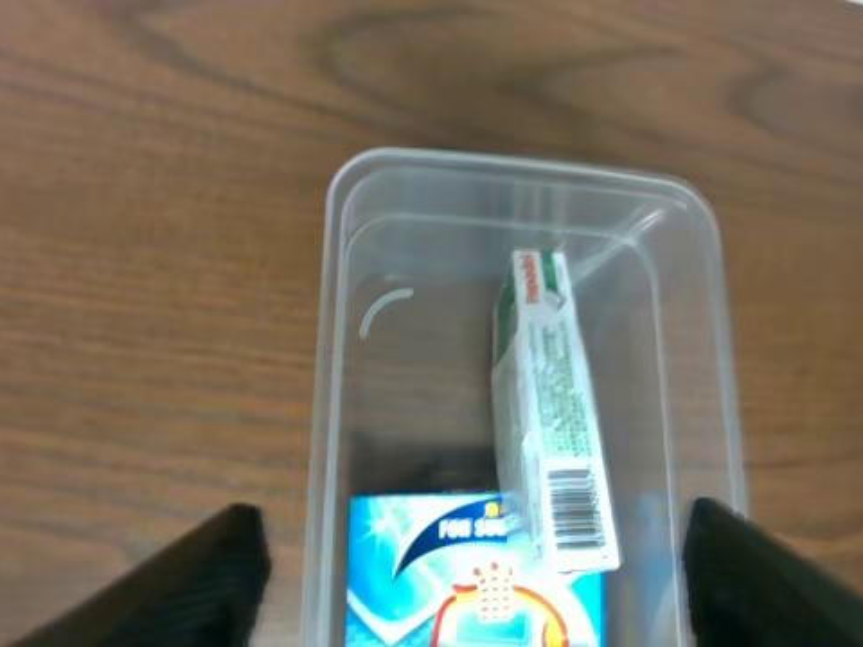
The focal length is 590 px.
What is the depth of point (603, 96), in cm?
32.0
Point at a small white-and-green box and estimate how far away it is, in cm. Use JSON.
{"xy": [551, 405], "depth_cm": 20.4}
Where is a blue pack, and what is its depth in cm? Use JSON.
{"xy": [421, 567], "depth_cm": 21.7}
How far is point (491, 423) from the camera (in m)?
0.269
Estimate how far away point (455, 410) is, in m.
0.267
